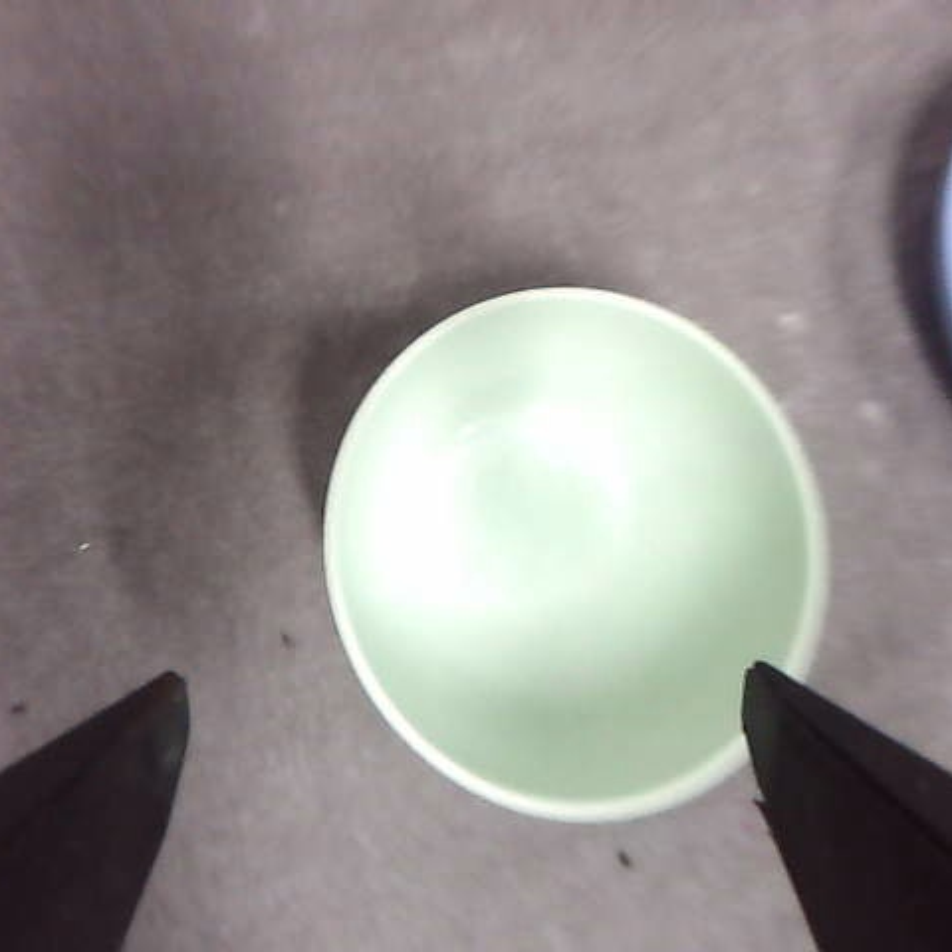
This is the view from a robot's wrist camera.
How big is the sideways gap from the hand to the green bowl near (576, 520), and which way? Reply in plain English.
Around 3.3 cm right.
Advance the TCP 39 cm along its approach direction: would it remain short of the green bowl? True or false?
false
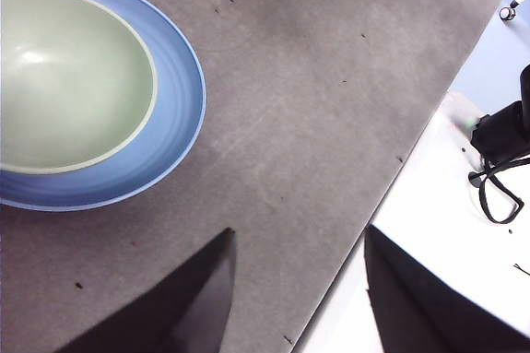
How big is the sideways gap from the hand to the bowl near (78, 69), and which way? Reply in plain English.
Around 17.4 cm left.
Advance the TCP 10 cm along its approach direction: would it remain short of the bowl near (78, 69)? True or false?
true
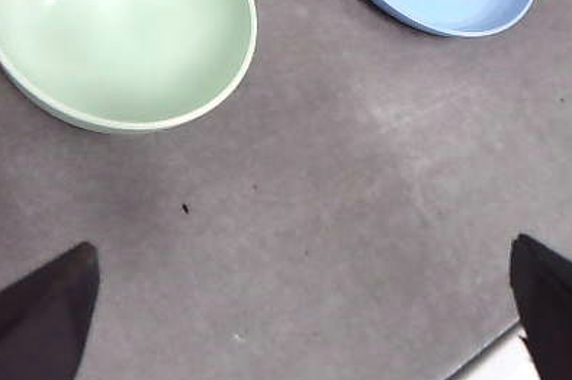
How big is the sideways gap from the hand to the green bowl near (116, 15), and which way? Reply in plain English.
Around 11.0 cm left.
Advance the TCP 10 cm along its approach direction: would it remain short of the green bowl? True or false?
true
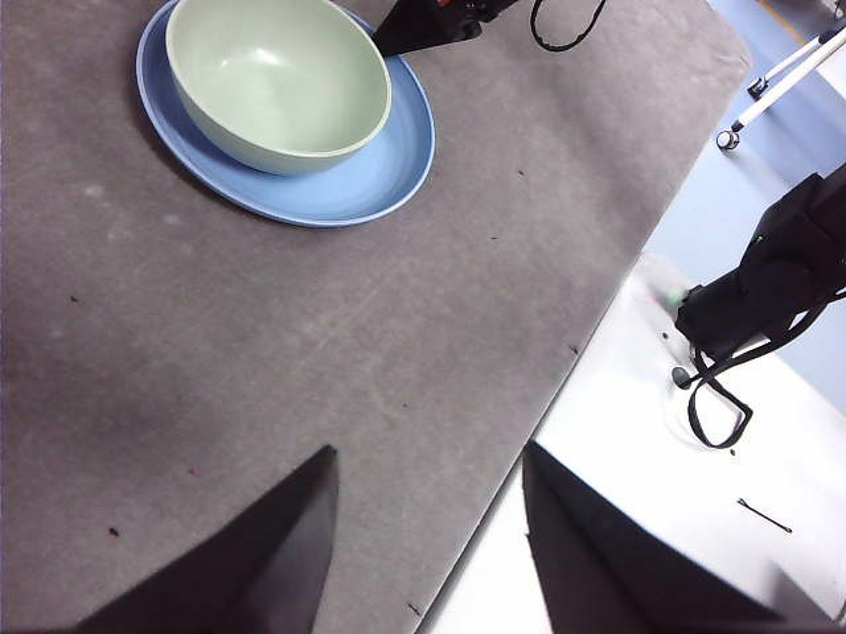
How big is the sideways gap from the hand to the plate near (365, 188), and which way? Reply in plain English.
Around 4.9 cm left.
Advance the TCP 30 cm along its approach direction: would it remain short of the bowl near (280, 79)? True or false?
true
